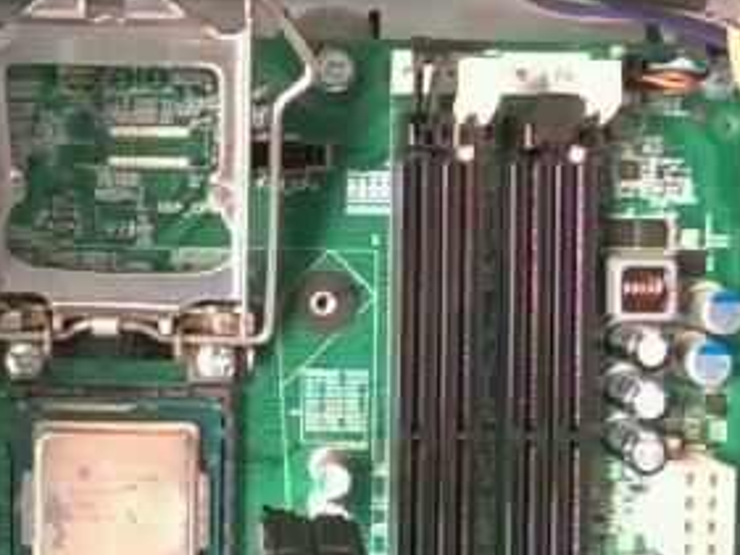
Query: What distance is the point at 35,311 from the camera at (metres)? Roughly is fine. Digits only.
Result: 0.19
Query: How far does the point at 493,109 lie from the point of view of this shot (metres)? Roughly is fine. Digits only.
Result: 0.18
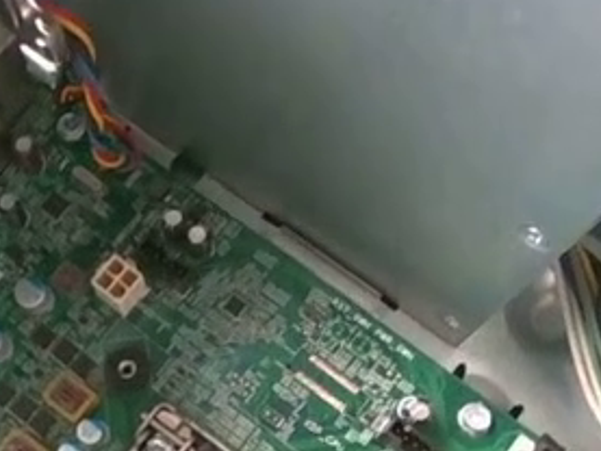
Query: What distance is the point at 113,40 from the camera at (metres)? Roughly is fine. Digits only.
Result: 0.21
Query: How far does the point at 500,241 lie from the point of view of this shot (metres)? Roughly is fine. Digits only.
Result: 0.17
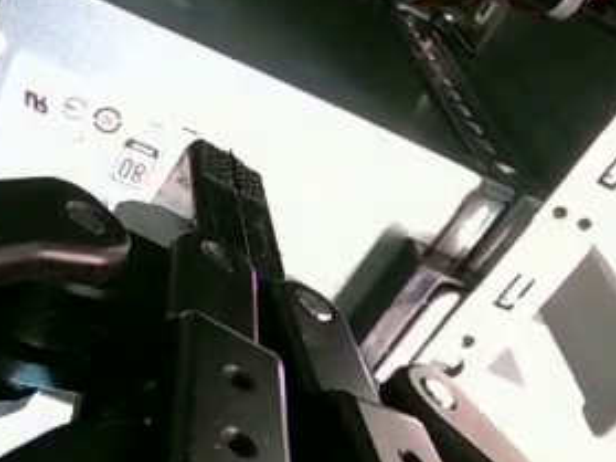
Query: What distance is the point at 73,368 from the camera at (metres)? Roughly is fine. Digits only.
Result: 0.11
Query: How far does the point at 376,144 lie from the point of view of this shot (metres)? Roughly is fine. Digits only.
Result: 0.21
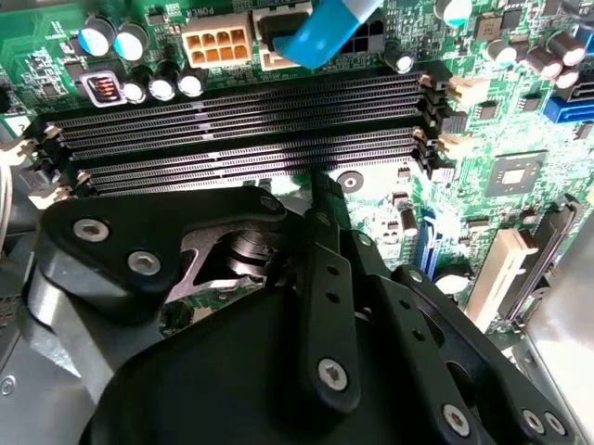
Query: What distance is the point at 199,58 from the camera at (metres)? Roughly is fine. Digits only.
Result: 0.11
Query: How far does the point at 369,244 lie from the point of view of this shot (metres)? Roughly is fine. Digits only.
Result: 0.13
